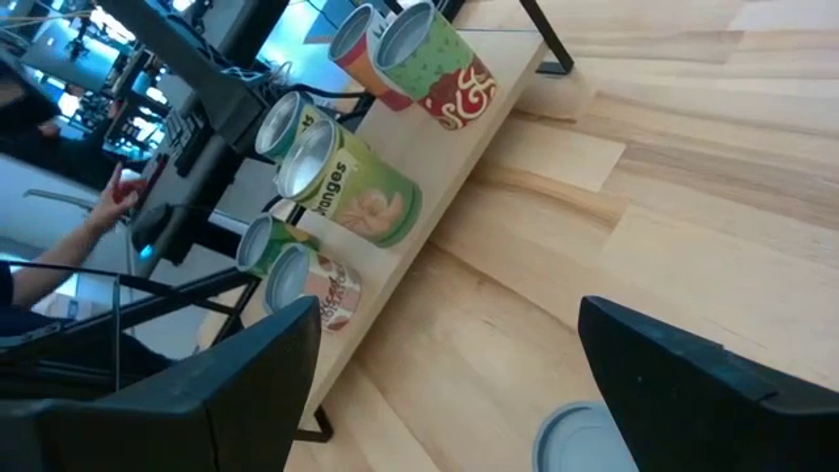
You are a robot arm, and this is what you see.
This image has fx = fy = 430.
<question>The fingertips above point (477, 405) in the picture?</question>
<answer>Yes.</answer>
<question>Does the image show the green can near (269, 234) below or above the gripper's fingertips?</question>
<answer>The green can near (269, 234) appears above the gripper's fingertips in the image.</answer>
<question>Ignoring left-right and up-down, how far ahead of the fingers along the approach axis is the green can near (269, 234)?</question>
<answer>Roughly 28.9 centimeters.</answer>
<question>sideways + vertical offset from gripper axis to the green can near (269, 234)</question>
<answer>You'd move 15.2 centimeters to the left and 8.3 centimeters down.</answer>
